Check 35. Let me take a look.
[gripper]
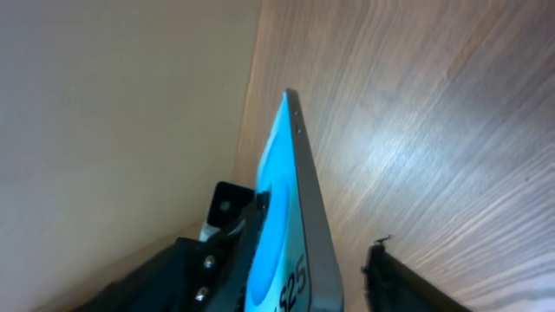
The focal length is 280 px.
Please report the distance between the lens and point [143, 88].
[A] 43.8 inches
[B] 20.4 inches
[B] 20.4 inches
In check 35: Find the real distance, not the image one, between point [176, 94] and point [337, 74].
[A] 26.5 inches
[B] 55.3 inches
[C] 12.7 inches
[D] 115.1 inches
[C] 12.7 inches
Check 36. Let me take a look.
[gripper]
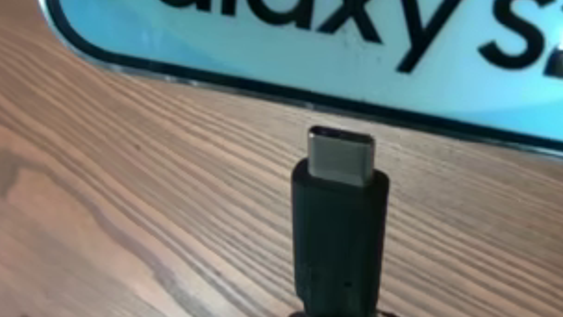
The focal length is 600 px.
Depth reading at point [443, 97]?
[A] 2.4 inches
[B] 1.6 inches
[A] 2.4 inches
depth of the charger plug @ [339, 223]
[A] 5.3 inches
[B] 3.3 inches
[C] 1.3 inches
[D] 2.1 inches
[B] 3.3 inches
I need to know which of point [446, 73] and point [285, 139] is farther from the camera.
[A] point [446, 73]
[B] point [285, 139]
[B] point [285, 139]
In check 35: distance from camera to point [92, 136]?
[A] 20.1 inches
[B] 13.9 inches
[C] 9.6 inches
[A] 20.1 inches
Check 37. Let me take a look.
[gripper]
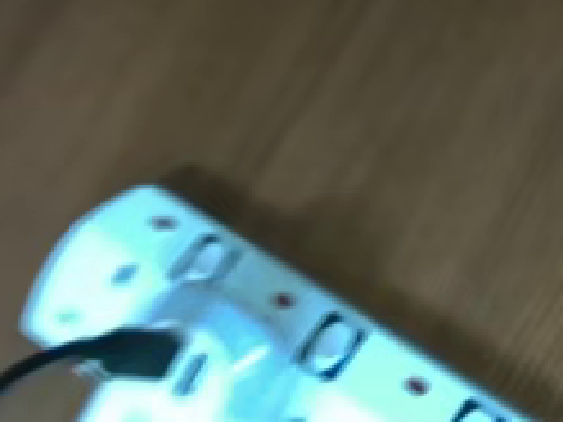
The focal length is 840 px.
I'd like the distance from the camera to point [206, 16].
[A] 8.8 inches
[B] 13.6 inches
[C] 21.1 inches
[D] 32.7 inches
[B] 13.6 inches
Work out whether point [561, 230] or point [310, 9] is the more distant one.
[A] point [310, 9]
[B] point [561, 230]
[A] point [310, 9]
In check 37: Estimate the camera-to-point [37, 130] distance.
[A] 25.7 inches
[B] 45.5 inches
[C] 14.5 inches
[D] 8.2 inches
[C] 14.5 inches
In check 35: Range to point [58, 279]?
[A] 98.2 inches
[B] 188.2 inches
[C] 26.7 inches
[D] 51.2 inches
[C] 26.7 inches
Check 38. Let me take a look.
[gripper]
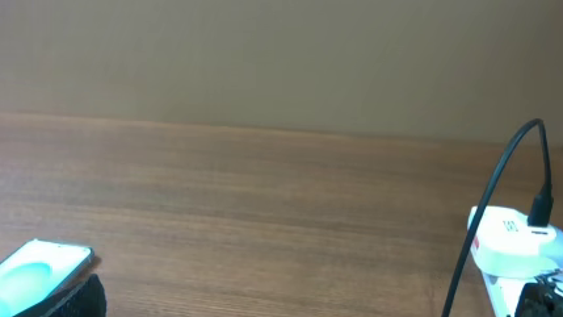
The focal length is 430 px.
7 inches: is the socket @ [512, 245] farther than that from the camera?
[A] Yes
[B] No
[A] Yes
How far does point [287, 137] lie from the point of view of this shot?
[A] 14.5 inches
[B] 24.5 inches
[B] 24.5 inches
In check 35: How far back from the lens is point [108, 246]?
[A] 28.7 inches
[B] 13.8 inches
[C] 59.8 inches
[A] 28.7 inches
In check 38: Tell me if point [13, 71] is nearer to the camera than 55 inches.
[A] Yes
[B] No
[A] Yes
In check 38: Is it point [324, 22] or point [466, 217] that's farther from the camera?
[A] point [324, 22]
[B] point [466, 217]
[A] point [324, 22]
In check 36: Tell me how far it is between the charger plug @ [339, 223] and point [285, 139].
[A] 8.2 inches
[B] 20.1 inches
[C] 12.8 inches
[C] 12.8 inches
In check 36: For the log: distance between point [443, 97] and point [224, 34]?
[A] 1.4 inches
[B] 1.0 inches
[B] 1.0 inches
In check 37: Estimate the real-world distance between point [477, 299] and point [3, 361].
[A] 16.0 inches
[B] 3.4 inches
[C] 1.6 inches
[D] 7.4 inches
[D] 7.4 inches
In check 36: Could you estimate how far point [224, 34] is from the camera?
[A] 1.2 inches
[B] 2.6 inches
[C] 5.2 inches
[B] 2.6 inches
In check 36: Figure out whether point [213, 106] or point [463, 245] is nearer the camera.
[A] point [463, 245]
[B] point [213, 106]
[A] point [463, 245]
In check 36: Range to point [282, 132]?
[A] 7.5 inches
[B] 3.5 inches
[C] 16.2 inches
[C] 16.2 inches
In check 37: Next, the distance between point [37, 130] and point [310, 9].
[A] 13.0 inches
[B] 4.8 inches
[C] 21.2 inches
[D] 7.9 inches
[B] 4.8 inches
